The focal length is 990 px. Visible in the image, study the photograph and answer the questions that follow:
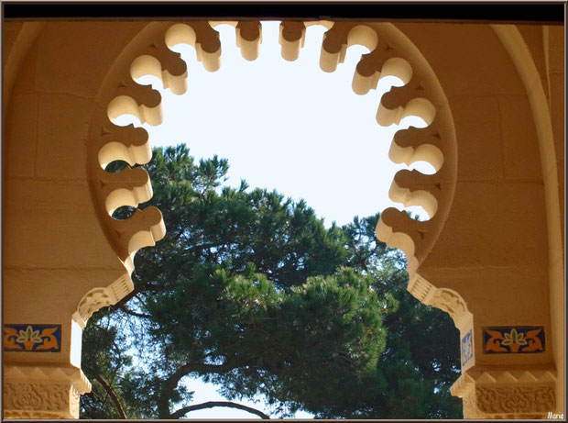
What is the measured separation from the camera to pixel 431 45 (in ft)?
20.5

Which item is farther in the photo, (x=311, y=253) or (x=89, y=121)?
(x=311, y=253)

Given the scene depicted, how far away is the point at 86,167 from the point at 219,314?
8.84m

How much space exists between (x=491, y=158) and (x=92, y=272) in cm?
247

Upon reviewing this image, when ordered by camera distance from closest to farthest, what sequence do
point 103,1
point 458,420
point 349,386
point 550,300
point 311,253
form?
1. point 103,1
2. point 458,420
3. point 550,300
4. point 349,386
5. point 311,253

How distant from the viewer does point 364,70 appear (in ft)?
20.5

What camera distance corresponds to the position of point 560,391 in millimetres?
5480

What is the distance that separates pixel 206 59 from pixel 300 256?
11363 mm

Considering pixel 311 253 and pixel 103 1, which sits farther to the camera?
pixel 311 253

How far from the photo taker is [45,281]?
18.8 feet

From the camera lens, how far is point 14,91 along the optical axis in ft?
20.1

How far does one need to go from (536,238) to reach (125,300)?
34.9 ft

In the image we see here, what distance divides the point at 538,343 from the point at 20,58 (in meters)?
3.55

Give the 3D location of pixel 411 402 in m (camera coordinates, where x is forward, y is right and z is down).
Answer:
(14.87, 1.91, 2.85)

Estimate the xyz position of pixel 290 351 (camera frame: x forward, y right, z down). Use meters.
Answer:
(14.53, 0.10, 2.05)

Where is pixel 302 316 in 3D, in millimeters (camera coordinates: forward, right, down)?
(14375, 272, 1512)

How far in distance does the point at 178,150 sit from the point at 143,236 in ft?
38.9

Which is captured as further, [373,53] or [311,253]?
[311,253]

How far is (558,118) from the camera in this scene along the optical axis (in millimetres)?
5906

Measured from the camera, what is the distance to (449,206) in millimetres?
5910

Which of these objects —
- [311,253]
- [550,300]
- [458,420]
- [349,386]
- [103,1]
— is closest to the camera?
[103,1]

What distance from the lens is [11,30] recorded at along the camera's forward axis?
19.6 feet

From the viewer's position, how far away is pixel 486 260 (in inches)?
229
